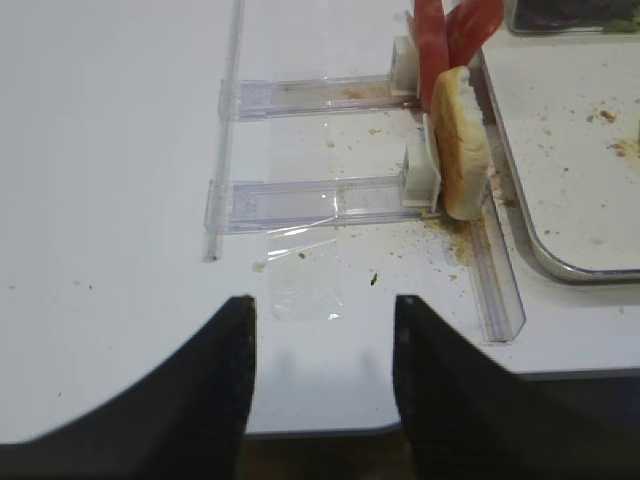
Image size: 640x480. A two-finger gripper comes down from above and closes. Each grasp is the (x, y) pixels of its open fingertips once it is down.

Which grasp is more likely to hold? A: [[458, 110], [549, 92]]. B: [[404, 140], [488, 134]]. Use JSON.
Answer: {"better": "B", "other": "finger_hits_object"}

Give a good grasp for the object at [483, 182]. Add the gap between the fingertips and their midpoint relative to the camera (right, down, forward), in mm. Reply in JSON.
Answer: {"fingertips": [[401, 161], [494, 136]], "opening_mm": 56, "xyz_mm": [72, -39, 280]}

